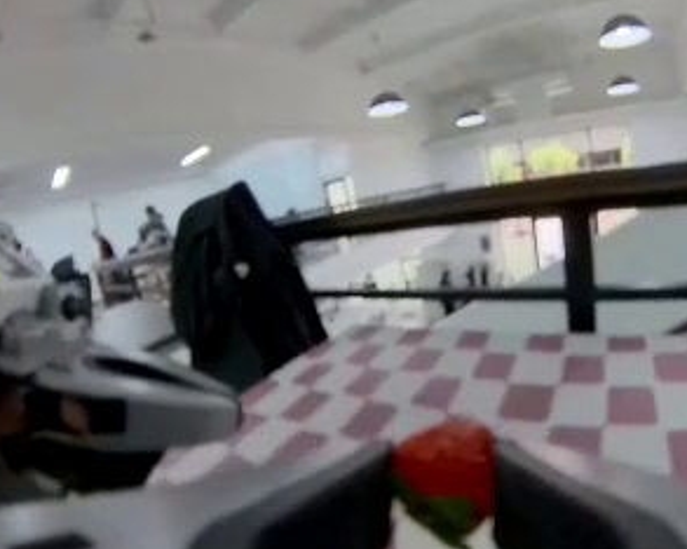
how much further back is the spot at pixel x=301, y=376 compared to the spot at pixel x=329, y=407
Answer in a sentence.
Seen from the camera, the spot at pixel x=301, y=376 lies further off than the spot at pixel x=329, y=407 by about 13.4 cm.

distance camera the spot at pixel x=388, y=334
Answer in a sentence.
The depth at the spot at pixel x=388, y=334 is 77.9 cm.

For this image, determine the depth of the spot at pixel x=167, y=430. Answer in a sentence.
Judging by eye, the spot at pixel x=167, y=430 is 16.7 cm from the camera.

